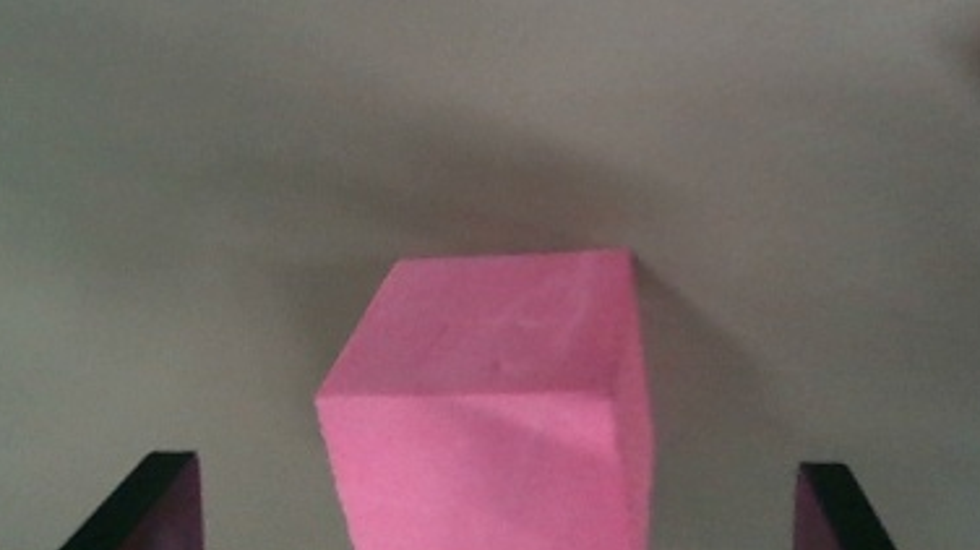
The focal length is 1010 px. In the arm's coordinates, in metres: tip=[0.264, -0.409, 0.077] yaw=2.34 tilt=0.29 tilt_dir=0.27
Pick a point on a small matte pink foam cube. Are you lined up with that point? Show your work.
Small matte pink foam cube: pixel (483, 405)
Going straight down, the gripper lands at: (524, 426)
Gap right in the picture: about -0.008 m
Gap up in the picture: about 0.003 m
Picture right, in the arm's axes = (cos(yaw), sin(yaw)) = (cos(2.34), sin(2.34)) = (-0.696, 0.718)
Picture up, in the arm's axes = (-sin(yaw), cos(yaw)) = (-0.718, -0.696)
Move = gap right * picture right + gap up * picture up = -0.008 * (-0.696, 0.718) + 0.003 * (-0.718, -0.696) = (0.003, -0.008) m
New position = tip + move = (0.264, -0.409) + (0.003, -0.008) = (0.267, -0.417) m
Distance to move = sqrt(0.003^2 + (-0.008)^2) = 0.009 m
Lined up (within 0.02 m)? 0.009 < 0.02, so yes
